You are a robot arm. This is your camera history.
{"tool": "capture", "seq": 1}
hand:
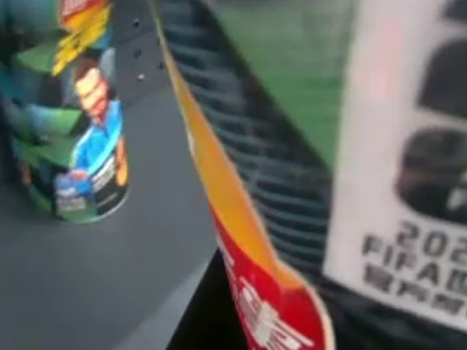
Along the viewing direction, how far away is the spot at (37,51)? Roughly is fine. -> roughly 29 centimeters
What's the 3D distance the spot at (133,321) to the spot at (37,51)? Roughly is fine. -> roughly 16 centimeters
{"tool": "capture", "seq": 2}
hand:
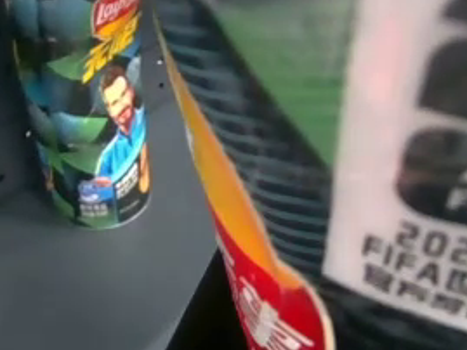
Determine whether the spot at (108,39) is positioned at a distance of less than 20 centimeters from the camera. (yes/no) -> no
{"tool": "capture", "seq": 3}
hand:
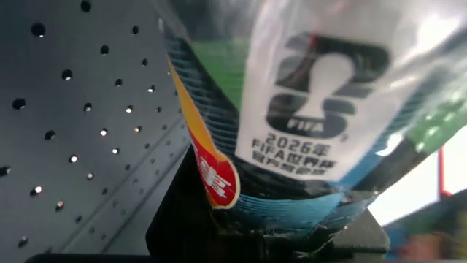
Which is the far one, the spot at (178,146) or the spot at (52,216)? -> the spot at (178,146)
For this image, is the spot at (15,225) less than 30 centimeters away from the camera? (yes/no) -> yes
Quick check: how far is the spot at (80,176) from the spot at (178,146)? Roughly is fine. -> roughly 12 centimeters
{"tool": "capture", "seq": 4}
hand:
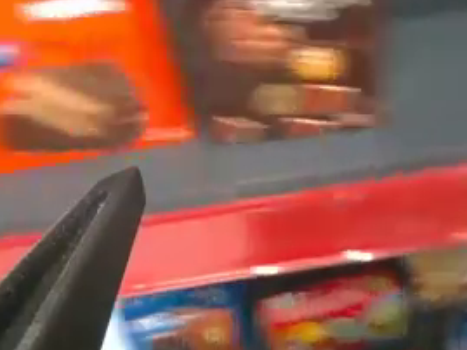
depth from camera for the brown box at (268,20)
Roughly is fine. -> roughly 24 centimeters
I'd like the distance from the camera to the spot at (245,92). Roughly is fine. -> roughly 27 centimeters
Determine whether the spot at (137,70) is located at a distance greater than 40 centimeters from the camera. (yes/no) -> no
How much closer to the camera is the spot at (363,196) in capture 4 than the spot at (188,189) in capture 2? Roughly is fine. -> 17 centimeters
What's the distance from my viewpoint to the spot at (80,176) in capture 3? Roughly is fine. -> roughly 17 centimeters
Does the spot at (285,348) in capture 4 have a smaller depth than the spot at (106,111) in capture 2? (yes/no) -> no
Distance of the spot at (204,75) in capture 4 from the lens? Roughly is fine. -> roughly 26 centimeters
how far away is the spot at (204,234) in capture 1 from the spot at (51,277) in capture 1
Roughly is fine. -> roughly 10 centimeters
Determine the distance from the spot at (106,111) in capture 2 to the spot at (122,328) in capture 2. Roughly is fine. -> roughly 12 centimeters
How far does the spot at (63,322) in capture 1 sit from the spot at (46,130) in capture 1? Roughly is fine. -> roughly 11 centimeters
